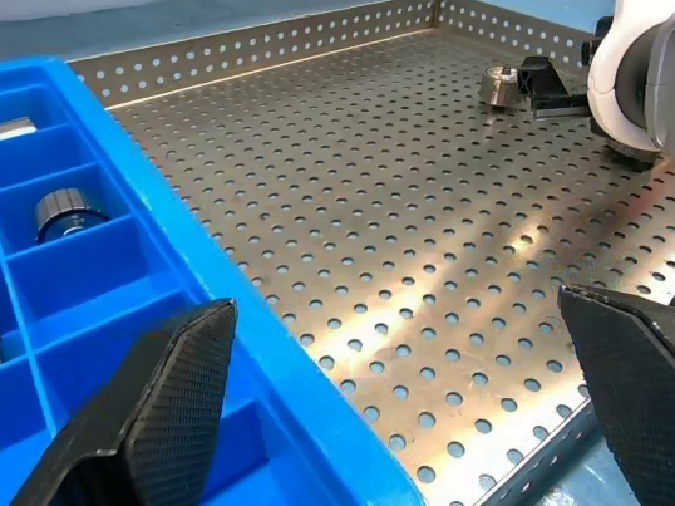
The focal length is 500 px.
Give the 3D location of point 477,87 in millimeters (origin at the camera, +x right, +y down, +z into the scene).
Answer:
(122, -144, 422)

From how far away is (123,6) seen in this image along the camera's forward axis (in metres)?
0.58

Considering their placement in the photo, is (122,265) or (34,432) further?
(122,265)

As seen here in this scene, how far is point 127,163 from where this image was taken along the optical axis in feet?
0.70

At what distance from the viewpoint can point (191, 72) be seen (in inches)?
16.51

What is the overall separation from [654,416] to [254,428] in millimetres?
111

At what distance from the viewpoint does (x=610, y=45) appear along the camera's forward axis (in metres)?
0.20

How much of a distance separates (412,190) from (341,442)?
0.701 ft

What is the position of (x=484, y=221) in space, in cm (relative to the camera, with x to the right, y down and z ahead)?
(8.5, -1.8, 28.1)

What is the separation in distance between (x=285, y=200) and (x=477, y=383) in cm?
15.6

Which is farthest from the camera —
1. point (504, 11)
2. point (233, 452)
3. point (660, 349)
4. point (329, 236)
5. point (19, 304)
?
point (504, 11)

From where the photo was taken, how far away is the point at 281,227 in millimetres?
280

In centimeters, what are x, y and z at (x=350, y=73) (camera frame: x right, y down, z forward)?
(1.2, -16.4, 44.8)

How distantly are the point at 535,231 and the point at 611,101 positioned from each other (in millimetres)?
86

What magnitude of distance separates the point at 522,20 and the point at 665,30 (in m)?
0.33

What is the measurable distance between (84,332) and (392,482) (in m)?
0.11

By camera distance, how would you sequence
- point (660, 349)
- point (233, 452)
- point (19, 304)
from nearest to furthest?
point (660, 349) < point (233, 452) < point (19, 304)

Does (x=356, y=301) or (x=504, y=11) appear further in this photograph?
(x=504, y=11)

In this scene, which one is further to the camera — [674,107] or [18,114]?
[18,114]

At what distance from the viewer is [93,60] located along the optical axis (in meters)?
0.37

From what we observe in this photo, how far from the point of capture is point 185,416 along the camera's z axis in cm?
7.8

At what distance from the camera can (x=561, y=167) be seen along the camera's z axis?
326 mm

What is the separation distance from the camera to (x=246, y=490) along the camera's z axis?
0.16 metres
